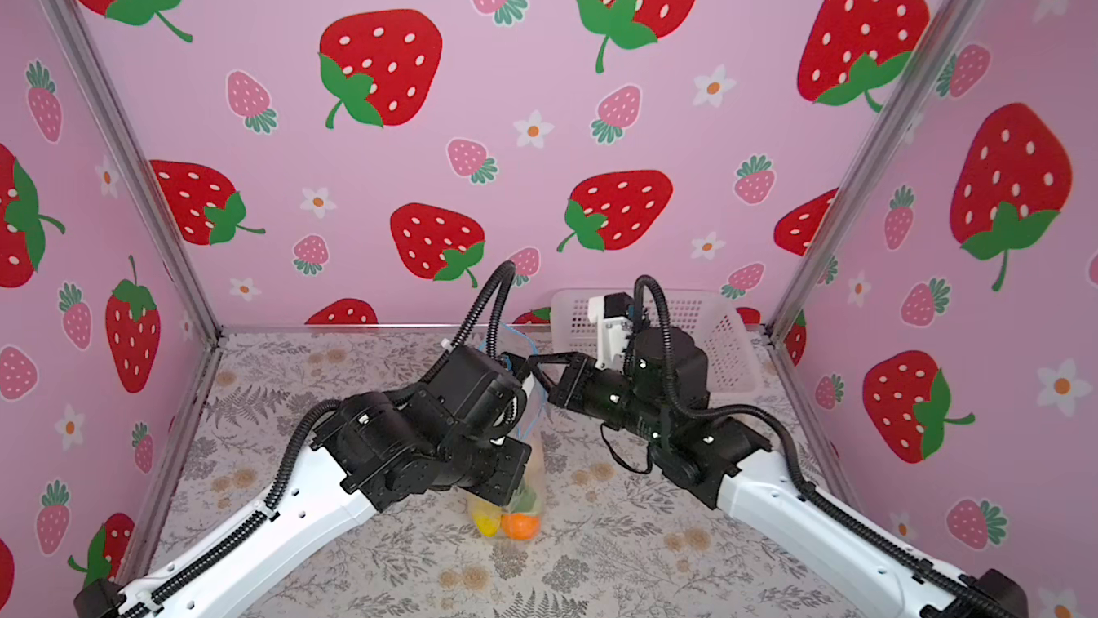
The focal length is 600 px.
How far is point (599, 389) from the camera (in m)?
0.67
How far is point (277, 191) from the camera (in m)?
1.04
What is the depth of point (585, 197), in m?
1.04
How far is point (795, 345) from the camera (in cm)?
122.5
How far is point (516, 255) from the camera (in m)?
1.15
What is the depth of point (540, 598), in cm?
88.7
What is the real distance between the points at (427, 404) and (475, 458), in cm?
8.7
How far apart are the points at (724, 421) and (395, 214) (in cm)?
71.0
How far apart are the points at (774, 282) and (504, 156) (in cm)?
61.3
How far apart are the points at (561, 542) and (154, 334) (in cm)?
80.4
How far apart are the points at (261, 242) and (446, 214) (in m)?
0.35
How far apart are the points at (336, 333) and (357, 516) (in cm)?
85.0
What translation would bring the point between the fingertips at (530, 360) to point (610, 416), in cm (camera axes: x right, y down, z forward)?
7.7, 6.7, -10.0
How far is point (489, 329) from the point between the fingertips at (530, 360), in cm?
18.2
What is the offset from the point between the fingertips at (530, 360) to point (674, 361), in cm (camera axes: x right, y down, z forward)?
11.4, 0.9, -19.8
